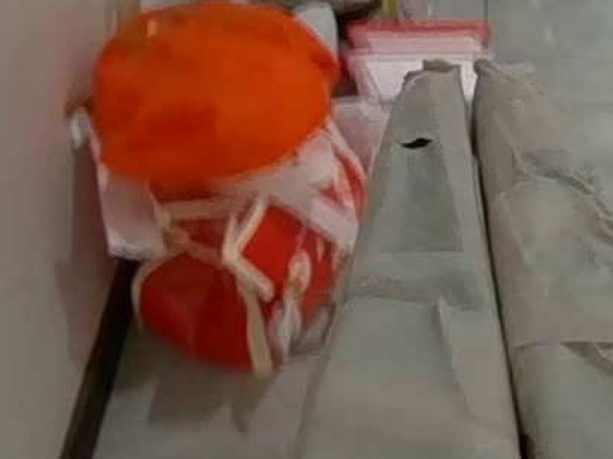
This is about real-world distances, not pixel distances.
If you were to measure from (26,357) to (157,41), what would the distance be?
0.274 metres

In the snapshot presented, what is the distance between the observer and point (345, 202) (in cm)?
86.4

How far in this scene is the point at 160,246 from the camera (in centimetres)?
82.4

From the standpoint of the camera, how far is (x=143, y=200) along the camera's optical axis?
2.680ft

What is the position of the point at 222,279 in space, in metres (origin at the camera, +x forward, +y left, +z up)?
(0.904, 0.075, -0.044)

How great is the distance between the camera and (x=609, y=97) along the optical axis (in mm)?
1155

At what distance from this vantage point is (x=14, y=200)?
30.26 inches

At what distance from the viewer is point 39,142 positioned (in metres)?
0.803

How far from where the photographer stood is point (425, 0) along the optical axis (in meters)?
1.301

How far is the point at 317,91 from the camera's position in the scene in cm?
81.7

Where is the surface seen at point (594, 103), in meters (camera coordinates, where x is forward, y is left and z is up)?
(1.151, -0.345, 0.151)

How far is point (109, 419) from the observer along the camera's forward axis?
95.0 centimetres

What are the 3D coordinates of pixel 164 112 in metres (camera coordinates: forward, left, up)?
(0.759, 0.107, 0.090)
